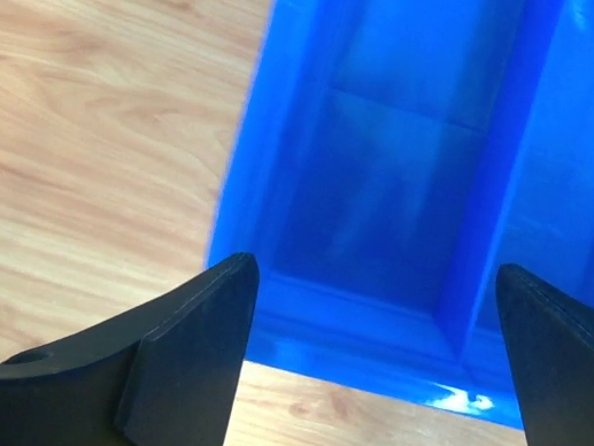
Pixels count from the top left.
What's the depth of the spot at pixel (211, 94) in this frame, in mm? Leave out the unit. 235
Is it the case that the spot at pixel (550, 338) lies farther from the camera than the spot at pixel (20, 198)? nope
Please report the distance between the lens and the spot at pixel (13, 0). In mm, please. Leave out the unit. 241
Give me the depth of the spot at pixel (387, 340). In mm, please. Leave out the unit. 178
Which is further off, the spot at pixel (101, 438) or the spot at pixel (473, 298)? spot at pixel (473, 298)
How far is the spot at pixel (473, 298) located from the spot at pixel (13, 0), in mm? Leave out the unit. 239
